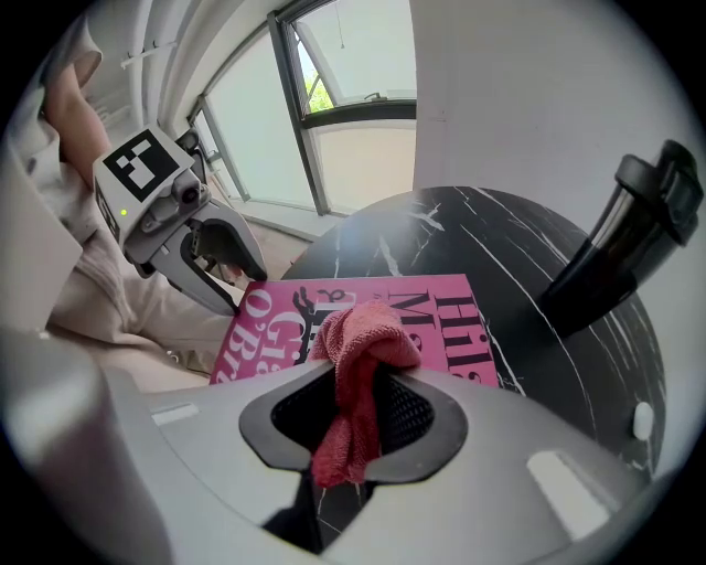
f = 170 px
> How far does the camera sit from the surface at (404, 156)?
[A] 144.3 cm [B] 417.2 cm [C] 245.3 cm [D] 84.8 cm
D
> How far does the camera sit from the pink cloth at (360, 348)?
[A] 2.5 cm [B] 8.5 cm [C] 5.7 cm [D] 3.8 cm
B
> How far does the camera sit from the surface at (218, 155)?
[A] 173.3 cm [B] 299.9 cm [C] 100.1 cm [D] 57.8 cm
A
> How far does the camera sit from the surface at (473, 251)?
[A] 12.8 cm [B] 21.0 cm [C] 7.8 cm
B
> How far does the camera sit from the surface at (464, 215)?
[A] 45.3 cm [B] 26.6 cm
B
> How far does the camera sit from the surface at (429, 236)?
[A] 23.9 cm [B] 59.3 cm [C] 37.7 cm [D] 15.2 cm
A
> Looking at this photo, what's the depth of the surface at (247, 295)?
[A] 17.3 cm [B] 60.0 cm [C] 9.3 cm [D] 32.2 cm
A
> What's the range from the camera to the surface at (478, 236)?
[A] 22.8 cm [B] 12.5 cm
A
